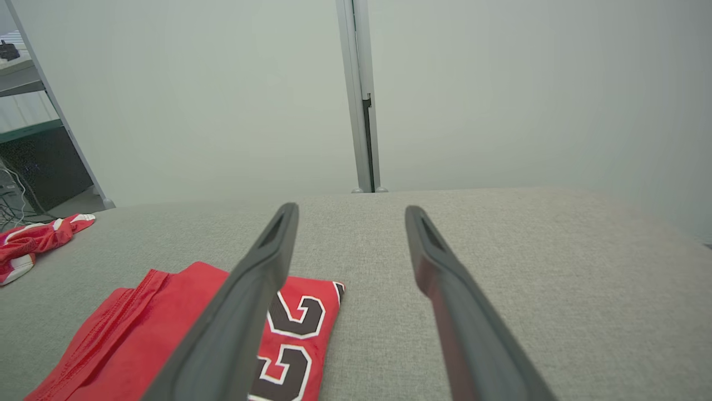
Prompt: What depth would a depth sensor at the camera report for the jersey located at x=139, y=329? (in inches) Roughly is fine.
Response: Close to 9 inches.

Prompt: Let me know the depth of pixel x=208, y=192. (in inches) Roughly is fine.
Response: Maybe 36 inches.

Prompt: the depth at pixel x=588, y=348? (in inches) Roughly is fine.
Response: 8 inches or so.

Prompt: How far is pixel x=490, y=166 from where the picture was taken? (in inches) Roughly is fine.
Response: The camera is 28 inches from pixel x=490, y=166.

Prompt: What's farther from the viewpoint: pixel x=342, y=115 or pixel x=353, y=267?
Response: Pixel x=342, y=115 is further away.

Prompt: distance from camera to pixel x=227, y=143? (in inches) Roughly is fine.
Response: That's 32 inches.

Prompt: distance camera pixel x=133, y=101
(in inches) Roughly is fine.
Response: Its depth is about 32 inches.

